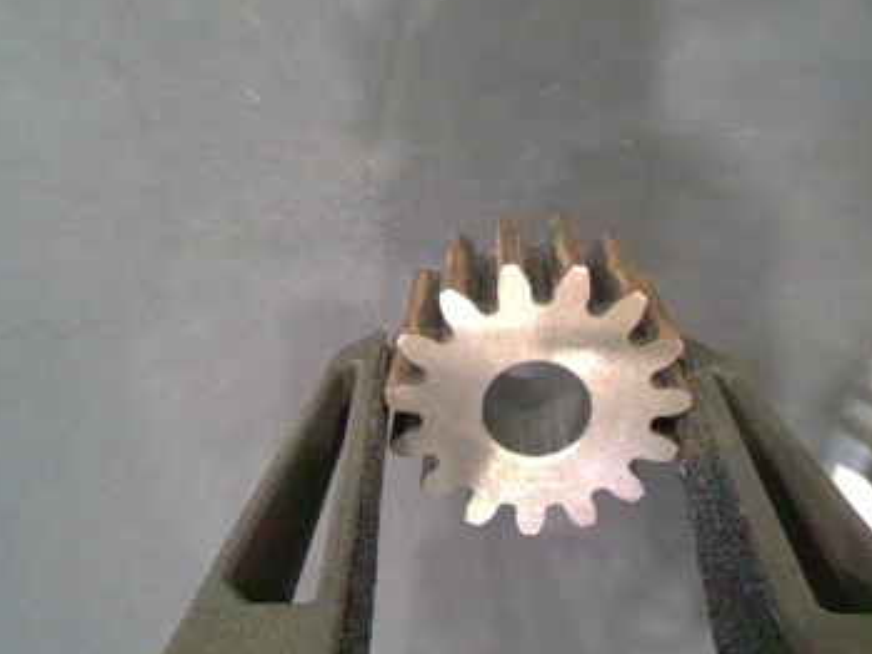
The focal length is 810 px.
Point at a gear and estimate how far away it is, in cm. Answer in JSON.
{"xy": [495, 343], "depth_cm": 10.4}
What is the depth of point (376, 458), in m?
0.101
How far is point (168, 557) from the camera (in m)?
0.203
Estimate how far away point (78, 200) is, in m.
0.169
